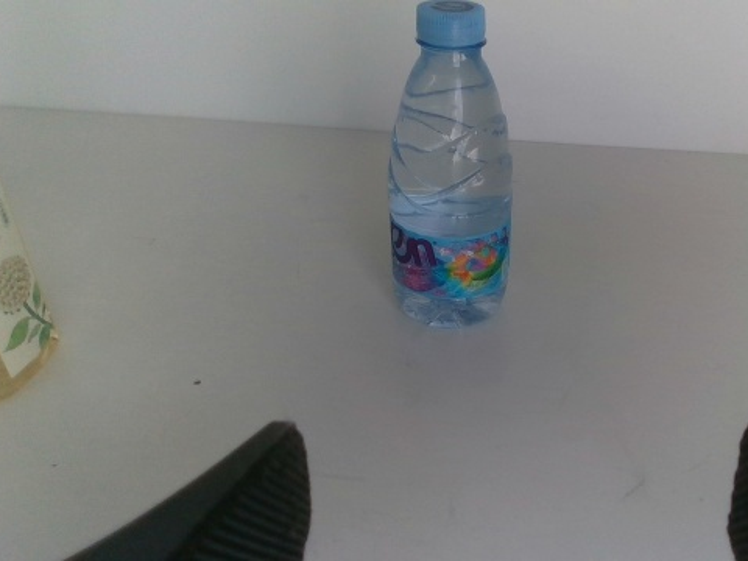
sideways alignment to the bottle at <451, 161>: left 24 millimeters
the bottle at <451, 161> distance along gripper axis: 237 millimeters
